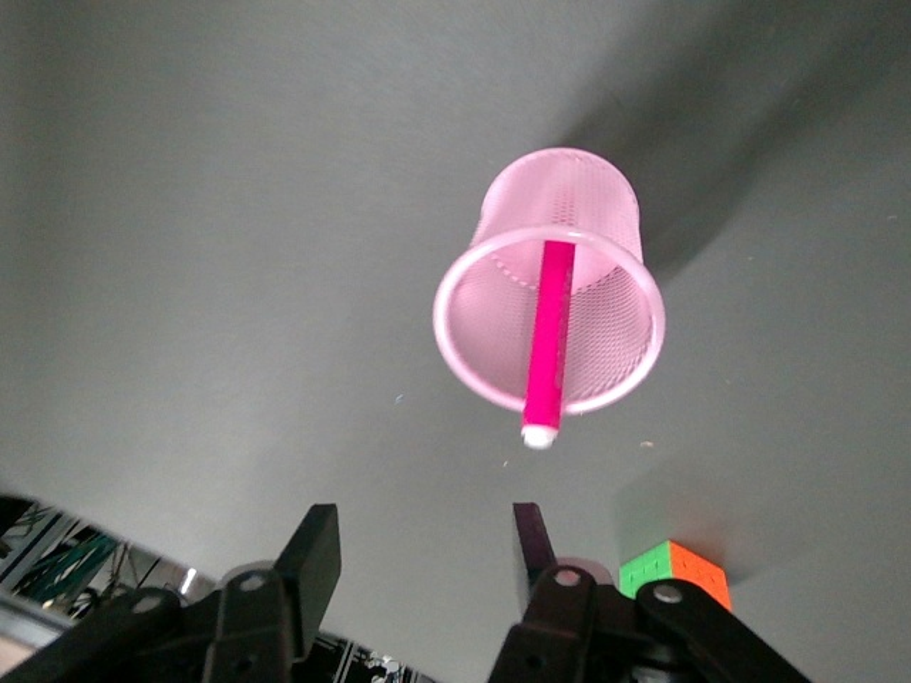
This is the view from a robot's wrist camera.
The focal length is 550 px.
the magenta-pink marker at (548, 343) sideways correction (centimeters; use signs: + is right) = 4.8
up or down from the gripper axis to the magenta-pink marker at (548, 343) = up
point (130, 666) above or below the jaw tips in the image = below
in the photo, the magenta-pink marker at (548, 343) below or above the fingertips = above
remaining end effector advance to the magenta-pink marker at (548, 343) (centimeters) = 7.5
